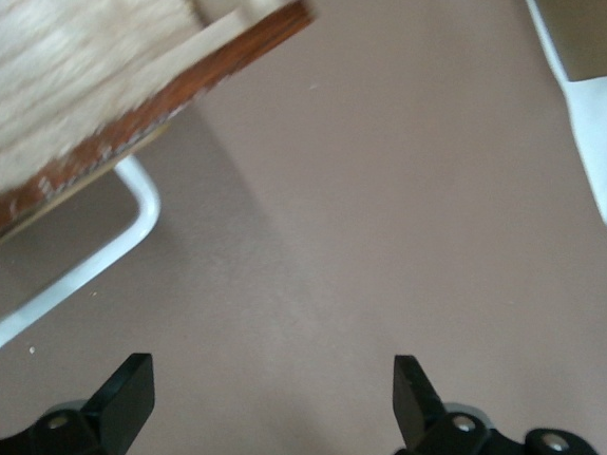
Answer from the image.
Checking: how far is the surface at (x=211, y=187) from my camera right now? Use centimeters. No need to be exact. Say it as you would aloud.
thirty-two centimetres
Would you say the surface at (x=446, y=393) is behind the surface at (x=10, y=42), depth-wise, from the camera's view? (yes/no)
yes
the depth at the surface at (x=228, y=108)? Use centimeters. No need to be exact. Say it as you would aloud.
thirty-two centimetres
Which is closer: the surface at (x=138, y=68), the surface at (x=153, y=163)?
the surface at (x=138, y=68)
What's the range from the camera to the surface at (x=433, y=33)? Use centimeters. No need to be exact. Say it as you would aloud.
thirty-nine centimetres
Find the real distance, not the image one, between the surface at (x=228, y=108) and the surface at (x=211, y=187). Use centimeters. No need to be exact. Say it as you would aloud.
six centimetres
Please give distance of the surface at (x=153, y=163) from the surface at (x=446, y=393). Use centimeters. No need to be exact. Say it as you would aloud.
thirty-seven centimetres
